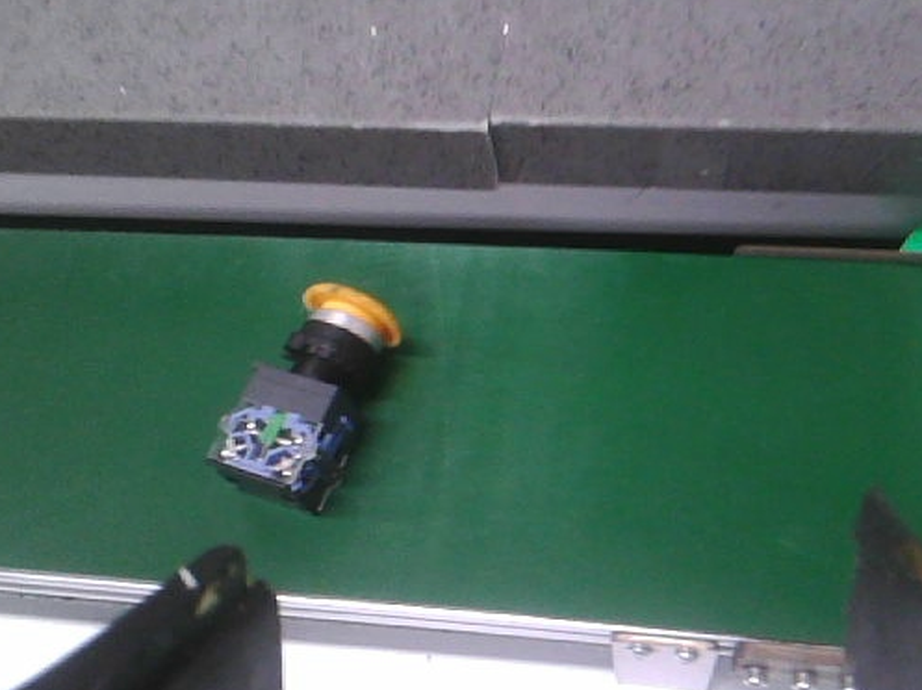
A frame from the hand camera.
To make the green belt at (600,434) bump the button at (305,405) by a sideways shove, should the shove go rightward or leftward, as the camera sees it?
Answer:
leftward
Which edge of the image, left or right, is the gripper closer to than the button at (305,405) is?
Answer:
right
